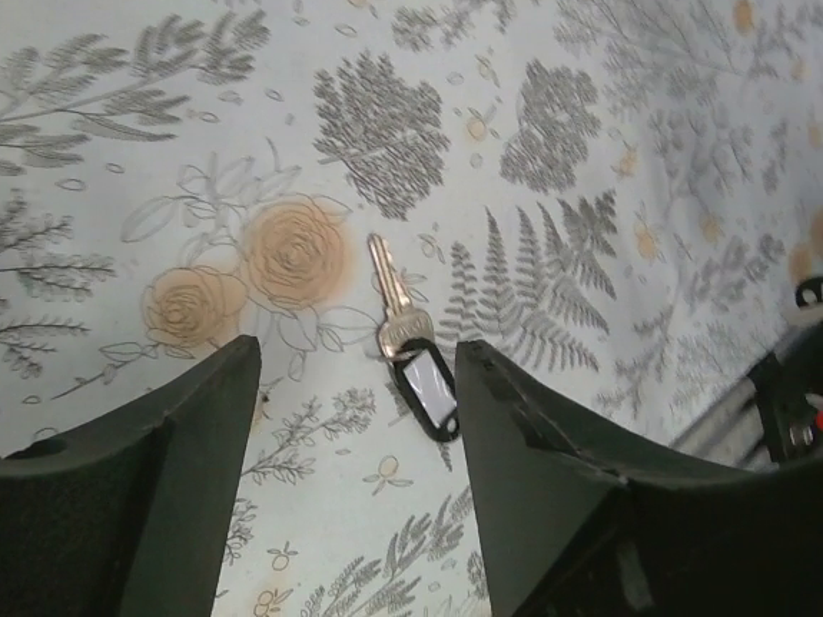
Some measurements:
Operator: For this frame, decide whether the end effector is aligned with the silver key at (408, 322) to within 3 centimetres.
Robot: no
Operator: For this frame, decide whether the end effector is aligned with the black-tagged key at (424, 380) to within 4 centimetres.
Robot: no
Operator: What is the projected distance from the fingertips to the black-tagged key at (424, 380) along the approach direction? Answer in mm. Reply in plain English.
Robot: The forward distance from the fingertips along the approach axis to the black-tagged key at (424, 380) is 31 millimetres.
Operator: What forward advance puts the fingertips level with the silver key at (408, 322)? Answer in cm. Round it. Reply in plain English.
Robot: Only counting the approach direction, the silver key at (408, 322) is forward of the fingertip plane by 5 centimetres.
